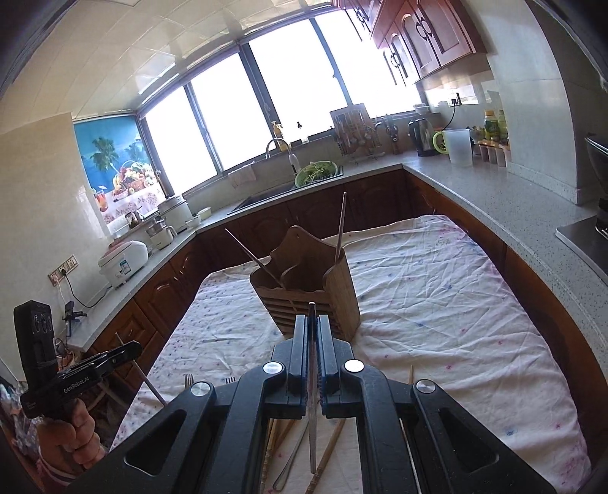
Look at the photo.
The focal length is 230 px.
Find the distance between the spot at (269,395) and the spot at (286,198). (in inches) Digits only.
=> 53.1
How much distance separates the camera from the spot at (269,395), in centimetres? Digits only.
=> 6.8
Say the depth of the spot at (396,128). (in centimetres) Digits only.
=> 134.2
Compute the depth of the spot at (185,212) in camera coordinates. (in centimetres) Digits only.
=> 175.6
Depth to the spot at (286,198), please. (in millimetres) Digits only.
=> 1348
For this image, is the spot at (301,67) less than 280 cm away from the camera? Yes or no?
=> yes
